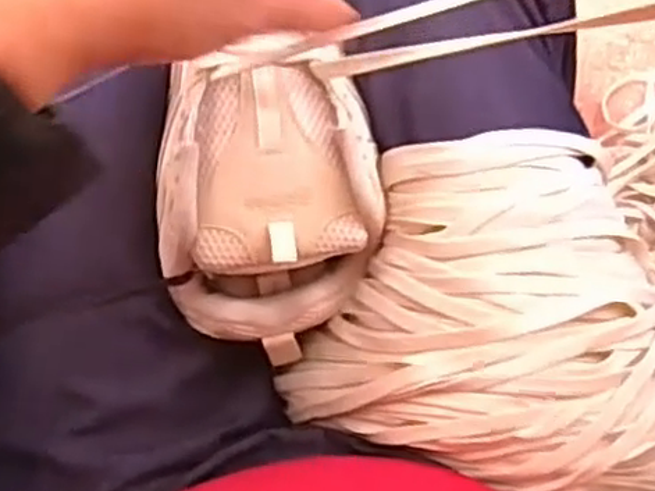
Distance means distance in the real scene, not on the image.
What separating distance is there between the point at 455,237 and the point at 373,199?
0.133 ft

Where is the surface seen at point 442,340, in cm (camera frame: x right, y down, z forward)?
(5.0, 4.1, 38.5)

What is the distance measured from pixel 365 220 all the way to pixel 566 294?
0.094 metres

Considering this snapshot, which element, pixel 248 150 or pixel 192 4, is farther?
pixel 248 150

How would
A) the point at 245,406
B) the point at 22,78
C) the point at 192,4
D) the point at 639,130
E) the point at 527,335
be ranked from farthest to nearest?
1. the point at 639,130
2. the point at 245,406
3. the point at 527,335
4. the point at 192,4
5. the point at 22,78

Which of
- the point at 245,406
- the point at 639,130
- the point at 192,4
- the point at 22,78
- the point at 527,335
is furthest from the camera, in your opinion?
the point at 639,130

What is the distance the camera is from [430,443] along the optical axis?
0.388 metres

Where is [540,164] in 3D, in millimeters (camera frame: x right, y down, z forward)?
(97, -37, 409)

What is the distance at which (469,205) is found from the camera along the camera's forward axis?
39.1 cm

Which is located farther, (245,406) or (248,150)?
(245,406)

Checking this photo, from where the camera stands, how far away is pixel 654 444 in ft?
1.275

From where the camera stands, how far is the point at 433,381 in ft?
1.259

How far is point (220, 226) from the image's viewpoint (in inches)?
15.43

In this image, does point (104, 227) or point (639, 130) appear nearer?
point (104, 227)

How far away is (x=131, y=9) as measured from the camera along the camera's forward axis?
0.270 m

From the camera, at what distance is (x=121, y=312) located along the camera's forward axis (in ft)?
1.342

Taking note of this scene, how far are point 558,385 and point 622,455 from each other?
41mm

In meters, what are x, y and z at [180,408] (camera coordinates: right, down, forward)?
(-0.073, 0.080, 0.430)

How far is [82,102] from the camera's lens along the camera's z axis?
1.325 feet

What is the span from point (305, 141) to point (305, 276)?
72 millimetres

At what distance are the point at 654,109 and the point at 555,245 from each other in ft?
1.773

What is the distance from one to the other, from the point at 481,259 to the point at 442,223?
2.4 centimetres

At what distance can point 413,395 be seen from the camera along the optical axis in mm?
387
